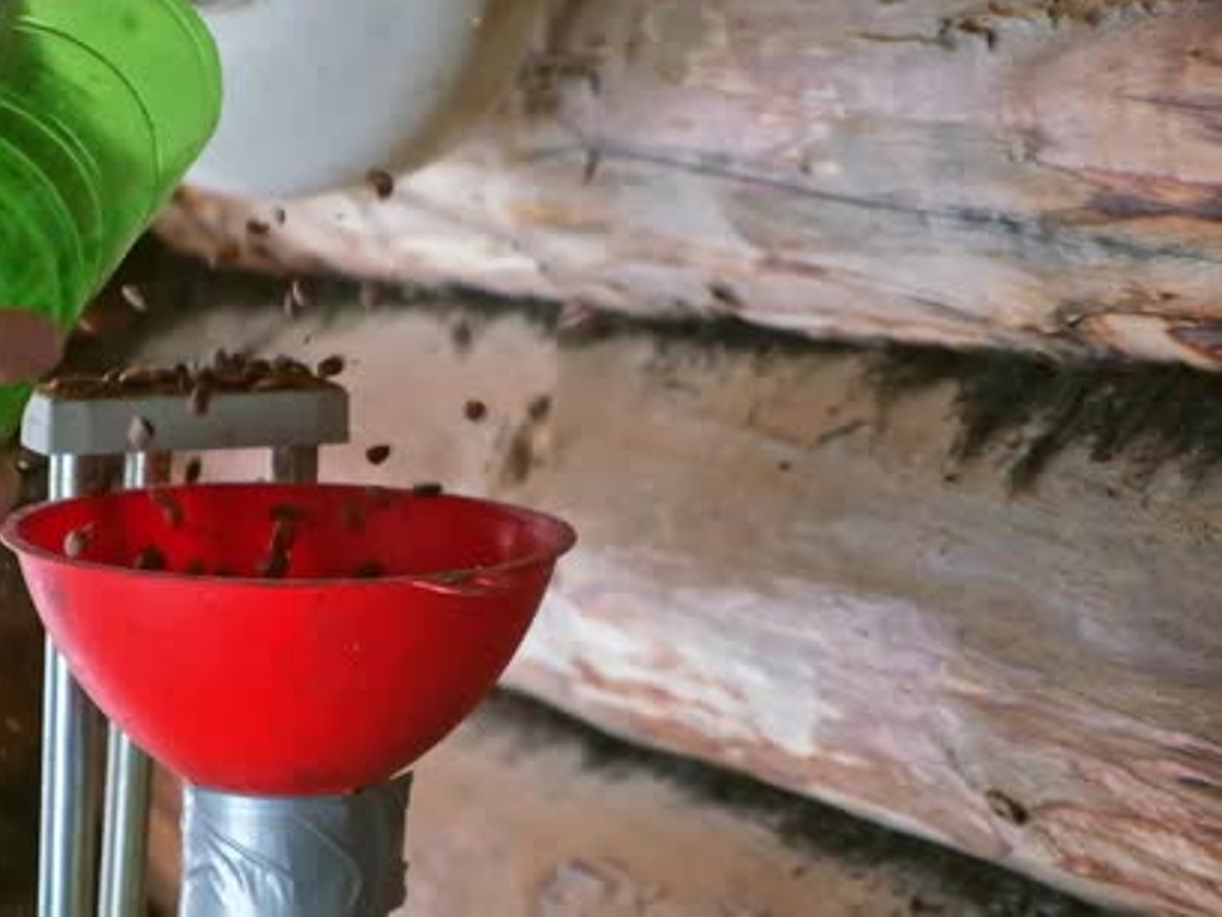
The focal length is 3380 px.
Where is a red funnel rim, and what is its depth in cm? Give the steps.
Pixel: (486, 573)
Endpoints: (1, 537), (576, 543)
Apparent size = sqrt((576 - 1)^2 + (543 - 537)^2) = 575 px
Real size ≈ 16.8 cm
Distance = focal length * real size / apparent size = 3380 * 16.8 / 575 = 98.8 cm
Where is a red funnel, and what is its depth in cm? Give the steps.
Pixel: (292, 636)
Endpoints: (40, 612), (525, 624)
Apparent size = sqrt((525 - 40)^2 + (624 - 612)^2) = 485 px
Real size ≈ 13.7 cm
Distance = focal length * real size / apparent size = 3380 * 13.7 / 485 = 95.5 cm
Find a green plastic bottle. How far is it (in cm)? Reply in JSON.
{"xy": [1, 178], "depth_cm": 100.8}
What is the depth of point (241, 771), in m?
0.977
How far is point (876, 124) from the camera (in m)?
1.133
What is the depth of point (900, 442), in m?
1.157
